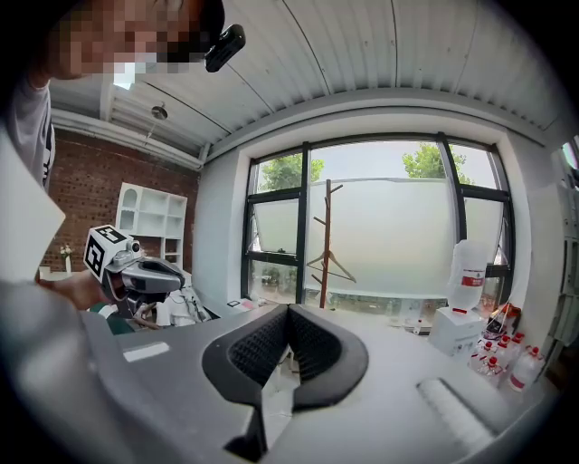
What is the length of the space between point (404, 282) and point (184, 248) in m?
3.257

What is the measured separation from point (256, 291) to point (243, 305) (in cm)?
33.0

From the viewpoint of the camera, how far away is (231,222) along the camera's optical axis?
69.31 inches

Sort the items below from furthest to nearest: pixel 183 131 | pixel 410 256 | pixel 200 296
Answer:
1. pixel 200 296
2. pixel 183 131
3. pixel 410 256

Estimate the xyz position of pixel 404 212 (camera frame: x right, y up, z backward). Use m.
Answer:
(1.175, 0.249, -1.143)

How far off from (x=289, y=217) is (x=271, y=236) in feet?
1.193

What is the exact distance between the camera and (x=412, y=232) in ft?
3.617

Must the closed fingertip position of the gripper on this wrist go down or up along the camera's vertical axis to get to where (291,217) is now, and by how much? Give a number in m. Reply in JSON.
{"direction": "up", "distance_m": 0.297}

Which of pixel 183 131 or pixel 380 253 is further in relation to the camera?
pixel 183 131

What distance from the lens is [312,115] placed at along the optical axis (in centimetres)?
123.9

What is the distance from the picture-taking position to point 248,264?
1.986 meters

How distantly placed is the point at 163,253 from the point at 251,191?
166.2 cm

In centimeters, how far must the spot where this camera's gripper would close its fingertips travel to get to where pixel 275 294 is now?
190.8

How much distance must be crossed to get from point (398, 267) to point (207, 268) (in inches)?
100.04

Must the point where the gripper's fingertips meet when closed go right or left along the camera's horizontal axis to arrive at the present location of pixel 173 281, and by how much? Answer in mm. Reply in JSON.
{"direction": "left", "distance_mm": 182}

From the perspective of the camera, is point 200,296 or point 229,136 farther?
point 200,296

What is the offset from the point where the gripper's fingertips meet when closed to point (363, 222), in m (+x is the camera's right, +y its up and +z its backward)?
(0.787, 0.205, -1.238)

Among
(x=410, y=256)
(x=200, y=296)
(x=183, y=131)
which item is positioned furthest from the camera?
(x=200, y=296)

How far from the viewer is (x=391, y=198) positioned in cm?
121.1

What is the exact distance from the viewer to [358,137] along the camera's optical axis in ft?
4.397

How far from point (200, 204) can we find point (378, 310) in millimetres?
3090

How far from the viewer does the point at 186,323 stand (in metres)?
1.099

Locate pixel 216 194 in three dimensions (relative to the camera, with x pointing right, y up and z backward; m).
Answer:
(-1.151, 0.669, -1.952)

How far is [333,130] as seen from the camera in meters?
1.340

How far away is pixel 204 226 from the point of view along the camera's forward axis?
206.9cm

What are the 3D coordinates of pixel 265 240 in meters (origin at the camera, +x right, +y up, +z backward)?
(-0.347, -0.055, -1.935)
